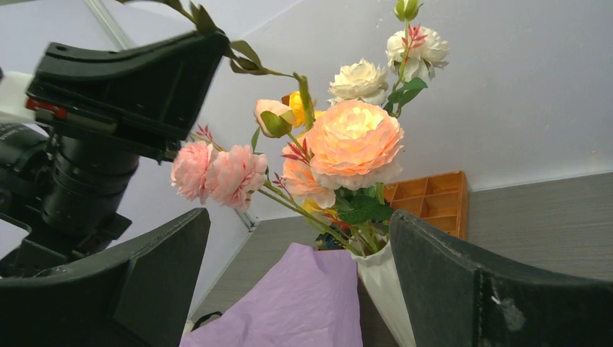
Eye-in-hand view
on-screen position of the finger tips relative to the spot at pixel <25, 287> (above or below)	above
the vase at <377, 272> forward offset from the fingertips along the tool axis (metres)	0.091
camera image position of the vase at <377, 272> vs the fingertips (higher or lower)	lower
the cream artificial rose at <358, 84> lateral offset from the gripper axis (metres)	right: 0.064
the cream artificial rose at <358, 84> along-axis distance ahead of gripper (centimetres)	20.8
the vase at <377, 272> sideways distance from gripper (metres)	right: 0.106
